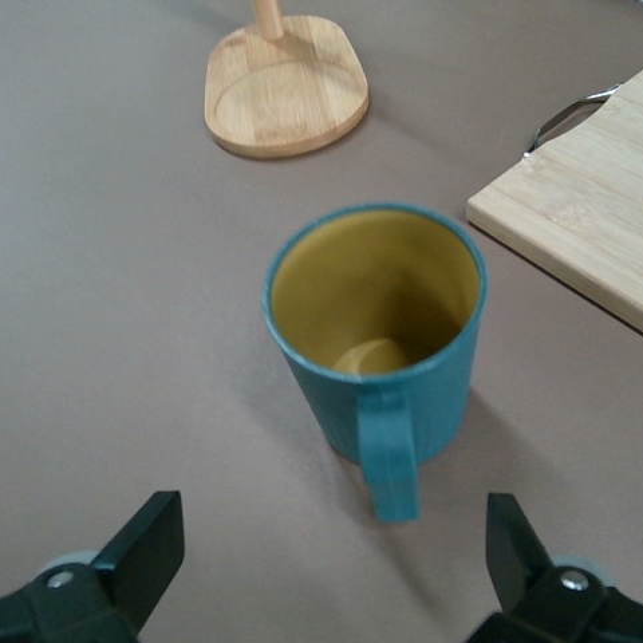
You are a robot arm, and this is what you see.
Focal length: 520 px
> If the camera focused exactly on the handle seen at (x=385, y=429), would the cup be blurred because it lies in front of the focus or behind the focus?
Behind the focus.
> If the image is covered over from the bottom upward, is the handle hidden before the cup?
Yes.
